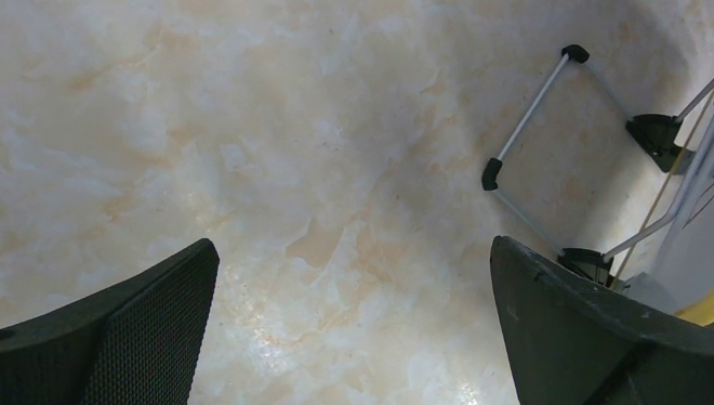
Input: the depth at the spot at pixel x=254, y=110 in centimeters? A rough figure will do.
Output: around 30 centimetres
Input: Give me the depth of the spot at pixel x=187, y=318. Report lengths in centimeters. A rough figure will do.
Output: around 12 centimetres
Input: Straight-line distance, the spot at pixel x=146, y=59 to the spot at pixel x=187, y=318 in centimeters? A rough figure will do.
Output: around 20 centimetres
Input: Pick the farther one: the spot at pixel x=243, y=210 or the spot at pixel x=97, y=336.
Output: the spot at pixel x=243, y=210
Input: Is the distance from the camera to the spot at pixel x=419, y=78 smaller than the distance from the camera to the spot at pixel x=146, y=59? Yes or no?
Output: no
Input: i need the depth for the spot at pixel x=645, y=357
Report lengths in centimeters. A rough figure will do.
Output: around 7 centimetres
